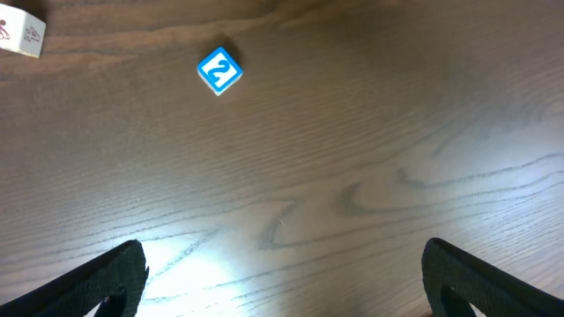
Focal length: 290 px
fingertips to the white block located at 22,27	0.27 meters.
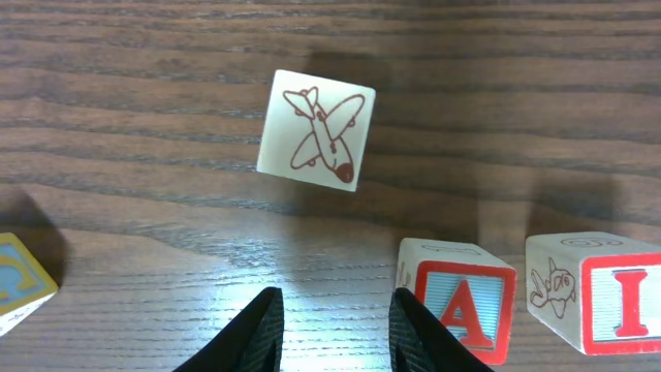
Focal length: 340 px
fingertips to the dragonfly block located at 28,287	0.11 meters.
